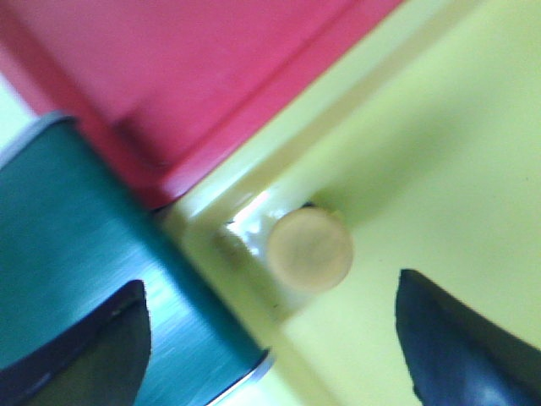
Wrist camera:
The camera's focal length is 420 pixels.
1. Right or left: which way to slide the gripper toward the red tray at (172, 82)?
Left, I think.
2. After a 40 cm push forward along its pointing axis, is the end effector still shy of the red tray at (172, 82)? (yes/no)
no
